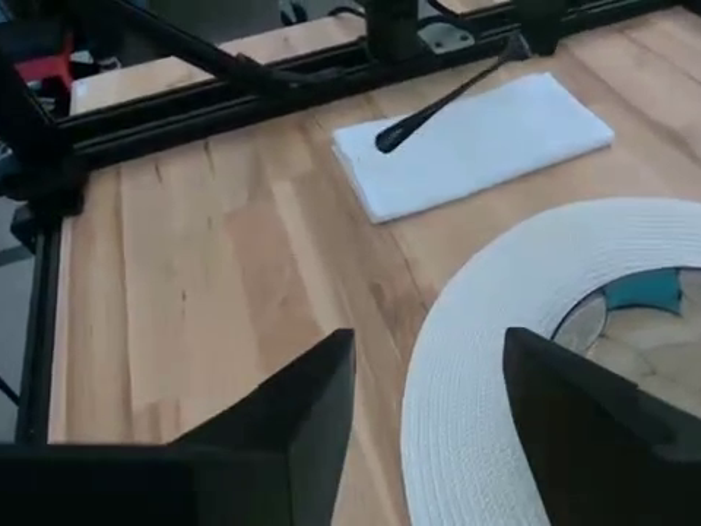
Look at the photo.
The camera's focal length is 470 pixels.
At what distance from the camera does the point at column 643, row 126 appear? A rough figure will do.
43 cm
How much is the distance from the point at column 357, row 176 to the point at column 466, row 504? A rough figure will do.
28 cm
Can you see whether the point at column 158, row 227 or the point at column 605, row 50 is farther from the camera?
The point at column 605, row 50
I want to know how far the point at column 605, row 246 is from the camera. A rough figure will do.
34 cm
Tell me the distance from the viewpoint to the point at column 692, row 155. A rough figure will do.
39 cm
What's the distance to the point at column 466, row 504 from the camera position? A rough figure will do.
25 cm
